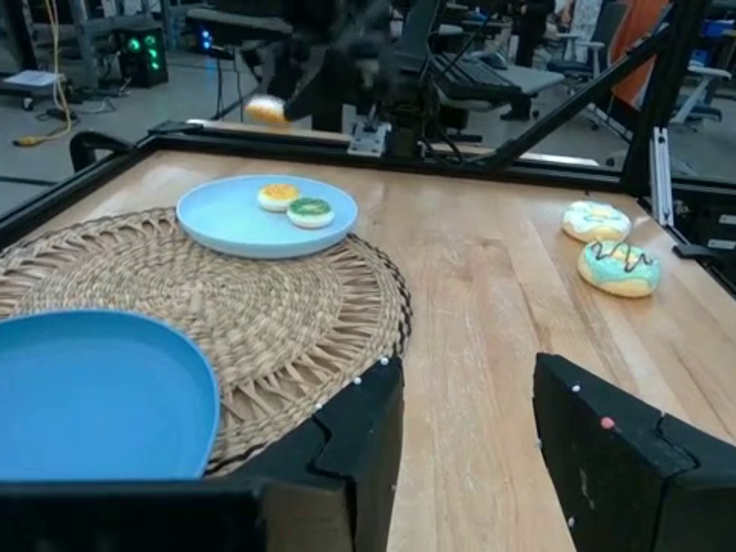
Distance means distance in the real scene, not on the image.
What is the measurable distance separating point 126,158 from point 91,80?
3.710 metres

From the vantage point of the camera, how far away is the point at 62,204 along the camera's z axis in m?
0.568

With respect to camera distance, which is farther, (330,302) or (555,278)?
(555,278)

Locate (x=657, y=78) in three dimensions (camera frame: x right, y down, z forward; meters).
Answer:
(0.403, -0.275, 0.653)

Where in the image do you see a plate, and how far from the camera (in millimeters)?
(238, 224), 534 millimeters

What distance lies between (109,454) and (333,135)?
2.067 ft

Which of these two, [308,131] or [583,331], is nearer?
[583,331]

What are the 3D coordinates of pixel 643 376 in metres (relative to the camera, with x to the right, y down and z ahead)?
(0.217, 0.079, 0.369)

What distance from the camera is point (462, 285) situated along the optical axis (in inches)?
18.67

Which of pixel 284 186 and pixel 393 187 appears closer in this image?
pixel 284 186

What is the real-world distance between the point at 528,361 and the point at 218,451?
232mm

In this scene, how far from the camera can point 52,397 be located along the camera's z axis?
0.307 meters

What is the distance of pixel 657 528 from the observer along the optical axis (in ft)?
0.187

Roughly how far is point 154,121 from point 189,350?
11.579 ft

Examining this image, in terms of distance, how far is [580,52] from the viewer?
15.539 feet

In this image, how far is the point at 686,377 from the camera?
369 millimetres

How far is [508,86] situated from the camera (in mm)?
910

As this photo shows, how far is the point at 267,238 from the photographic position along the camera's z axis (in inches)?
20.26
